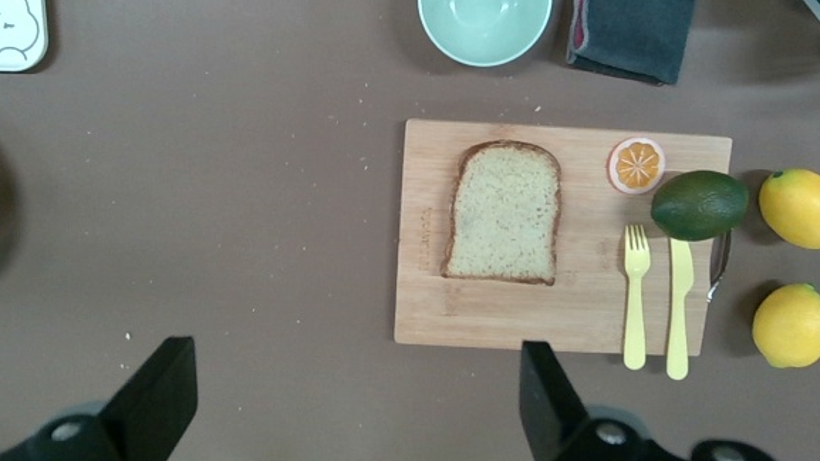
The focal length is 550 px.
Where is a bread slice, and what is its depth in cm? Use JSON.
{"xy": [505, 208], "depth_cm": 53.9}
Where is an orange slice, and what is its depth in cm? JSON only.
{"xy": [638, 158], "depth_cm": 54.9}
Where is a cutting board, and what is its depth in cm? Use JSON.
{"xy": [574, 313], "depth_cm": 58.0}
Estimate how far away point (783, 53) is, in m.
0.549
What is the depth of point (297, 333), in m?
0.597
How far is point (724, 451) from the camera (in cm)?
9.7
